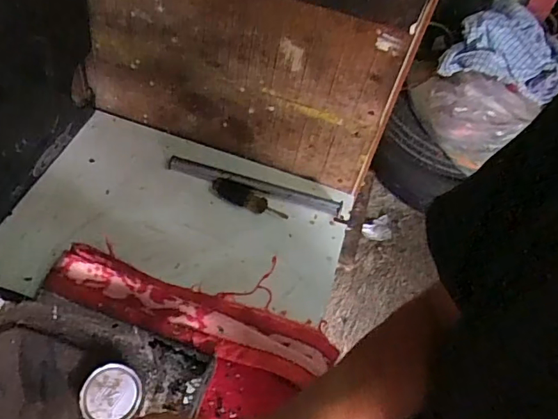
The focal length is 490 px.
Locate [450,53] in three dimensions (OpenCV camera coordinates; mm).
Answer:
(486, -445, 1416)

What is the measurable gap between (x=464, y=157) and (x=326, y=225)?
79.3 cm

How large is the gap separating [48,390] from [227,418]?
9.25 inches

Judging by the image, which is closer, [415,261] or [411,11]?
[411,11]

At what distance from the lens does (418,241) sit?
1742 millimetres

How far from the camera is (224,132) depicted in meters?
0.926

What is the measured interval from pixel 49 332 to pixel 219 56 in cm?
49.5

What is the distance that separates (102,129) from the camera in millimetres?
950

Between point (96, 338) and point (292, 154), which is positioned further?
point (292, 154)

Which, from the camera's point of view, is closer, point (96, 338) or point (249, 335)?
point (96, 338)

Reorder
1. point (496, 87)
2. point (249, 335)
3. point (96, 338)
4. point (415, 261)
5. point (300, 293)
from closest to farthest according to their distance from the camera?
point (96, 338)
point (249, 335)
point (300, 293)
point (496, 87)
point (415, 261)

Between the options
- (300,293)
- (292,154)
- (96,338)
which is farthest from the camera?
(292,154)

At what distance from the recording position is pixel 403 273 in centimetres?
164.0

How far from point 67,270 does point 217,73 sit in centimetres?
40.4

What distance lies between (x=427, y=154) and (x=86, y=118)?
107.3 cm

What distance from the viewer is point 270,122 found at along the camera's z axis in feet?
2.902

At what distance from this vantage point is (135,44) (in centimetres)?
86.2

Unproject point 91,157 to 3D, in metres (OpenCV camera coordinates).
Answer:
(-0.357, -0.098, 0.905)

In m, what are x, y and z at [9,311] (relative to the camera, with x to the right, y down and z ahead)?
(-0.361, 0.137, 0.636)

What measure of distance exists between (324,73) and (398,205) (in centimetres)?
114.0

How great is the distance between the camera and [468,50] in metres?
1.395

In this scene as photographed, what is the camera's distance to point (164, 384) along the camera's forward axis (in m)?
0.622

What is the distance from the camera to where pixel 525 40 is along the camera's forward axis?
4.574 feet
